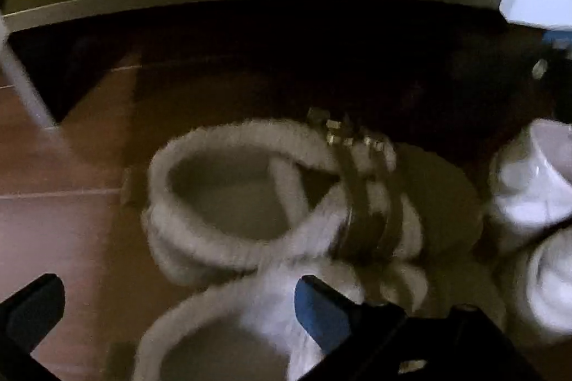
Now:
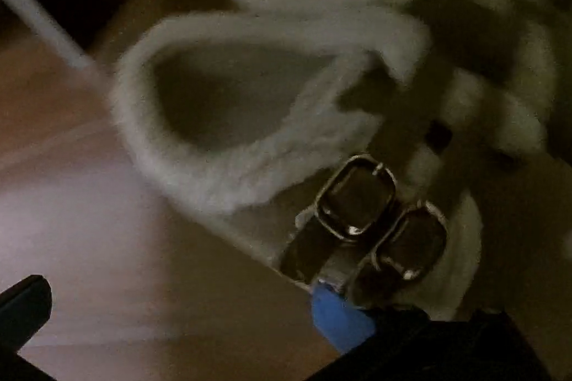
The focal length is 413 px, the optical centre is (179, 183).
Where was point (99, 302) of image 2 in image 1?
hidden
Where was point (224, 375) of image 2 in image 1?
out of view
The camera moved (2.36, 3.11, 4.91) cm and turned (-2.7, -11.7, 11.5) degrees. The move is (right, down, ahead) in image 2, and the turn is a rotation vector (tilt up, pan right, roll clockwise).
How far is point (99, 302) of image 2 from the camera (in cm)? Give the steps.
In image 1: hidden, so can't triangulate
Depth by eye ≈ 25.2 cm
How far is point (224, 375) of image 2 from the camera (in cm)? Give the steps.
In image 1: out of view, so can't triangulate
Depth by eye ≈ 19.8 cm
